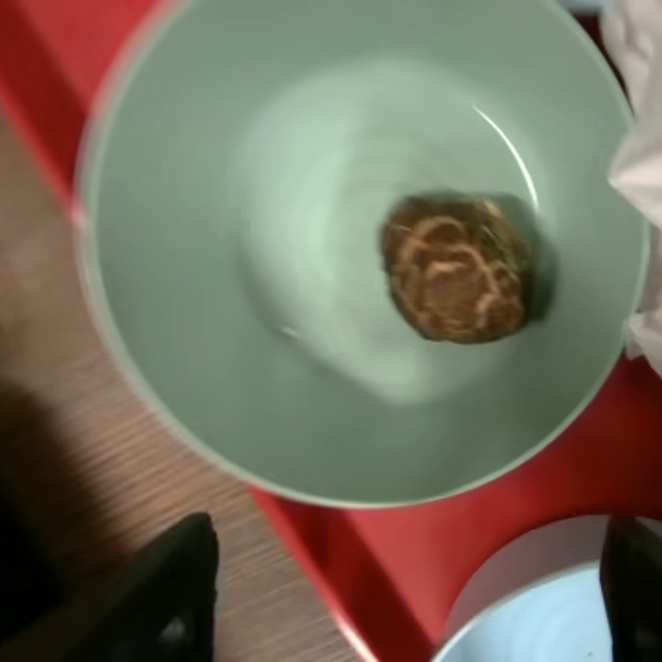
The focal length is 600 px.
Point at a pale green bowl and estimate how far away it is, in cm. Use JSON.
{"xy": [300, 109], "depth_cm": 16.2}
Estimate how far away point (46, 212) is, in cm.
17.7
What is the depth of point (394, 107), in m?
0.162
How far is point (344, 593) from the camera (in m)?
0.176
